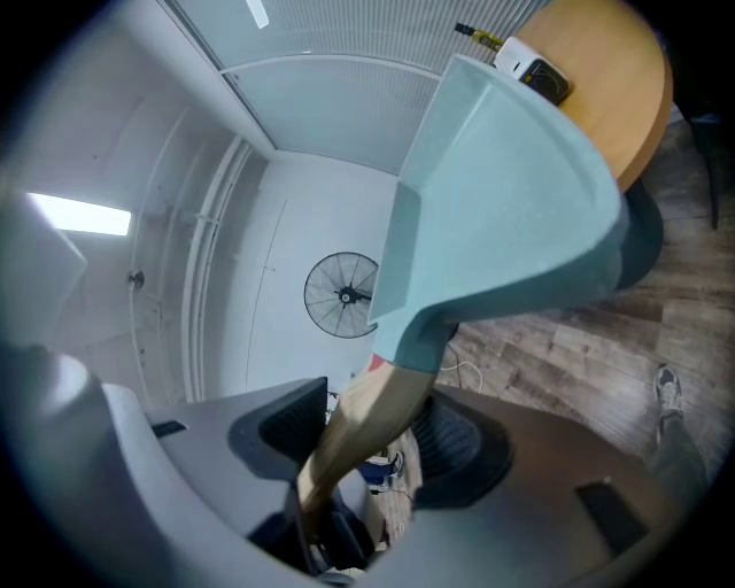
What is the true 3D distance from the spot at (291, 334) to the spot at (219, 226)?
Approx. 1.47 m.
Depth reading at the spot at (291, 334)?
Approx. 1.87 m.
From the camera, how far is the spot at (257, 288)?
Approx. 1.85 m.
